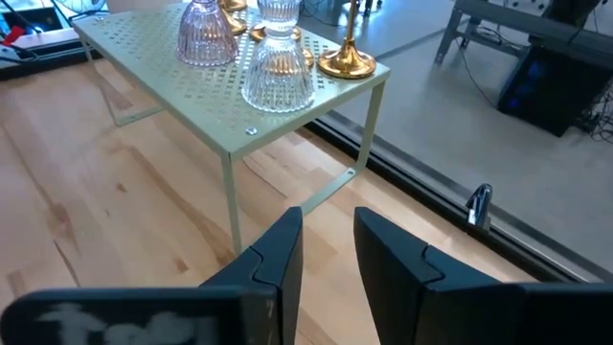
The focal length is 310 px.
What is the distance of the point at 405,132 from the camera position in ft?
6.584

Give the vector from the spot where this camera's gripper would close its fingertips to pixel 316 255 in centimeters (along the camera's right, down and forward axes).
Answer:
(0.2, 7.6, 23.9)

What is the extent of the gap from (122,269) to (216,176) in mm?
156

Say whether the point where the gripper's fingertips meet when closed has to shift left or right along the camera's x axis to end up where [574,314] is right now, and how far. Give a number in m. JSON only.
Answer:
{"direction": "right", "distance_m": 0.020}

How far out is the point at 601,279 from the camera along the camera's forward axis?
4.371 ft

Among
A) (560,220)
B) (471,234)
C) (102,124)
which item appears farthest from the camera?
(560,220)

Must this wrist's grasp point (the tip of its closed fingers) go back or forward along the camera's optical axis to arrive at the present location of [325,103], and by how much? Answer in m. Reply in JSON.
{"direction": "forward", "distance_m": 0.187}

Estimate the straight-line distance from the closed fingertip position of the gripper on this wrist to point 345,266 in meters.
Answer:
0.250

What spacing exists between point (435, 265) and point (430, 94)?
258.0cm

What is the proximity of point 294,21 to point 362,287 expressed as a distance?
10.34 inches

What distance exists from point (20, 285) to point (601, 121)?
3.099 m

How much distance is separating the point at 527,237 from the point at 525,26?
1572 millimetres

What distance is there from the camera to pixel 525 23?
2162 millimetres

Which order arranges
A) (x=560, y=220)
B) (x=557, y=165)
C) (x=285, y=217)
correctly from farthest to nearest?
(x=557, y=165), (x=560, y=220), (x=285, y=217)

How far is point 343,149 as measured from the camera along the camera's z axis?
18.80 inches

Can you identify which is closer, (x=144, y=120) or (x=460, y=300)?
(x=460, y=300)

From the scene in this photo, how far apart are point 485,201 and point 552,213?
5.333 ft

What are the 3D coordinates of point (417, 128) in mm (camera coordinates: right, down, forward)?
(736, -275, 2043)

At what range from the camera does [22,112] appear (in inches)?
18.87

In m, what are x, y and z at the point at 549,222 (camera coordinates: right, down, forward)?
(1.228, 0.262, 1.548)

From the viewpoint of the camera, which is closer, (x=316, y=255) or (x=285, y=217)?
(x=285, y=217)

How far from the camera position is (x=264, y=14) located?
0.244 metres

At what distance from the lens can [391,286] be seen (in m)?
0.074

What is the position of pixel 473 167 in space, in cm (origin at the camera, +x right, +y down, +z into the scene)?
(98.8, -2.0, 181.6)

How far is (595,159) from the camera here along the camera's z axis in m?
1.965

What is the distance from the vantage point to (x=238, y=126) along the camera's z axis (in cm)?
25.7

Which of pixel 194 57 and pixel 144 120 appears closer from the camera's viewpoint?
pixel 194 57
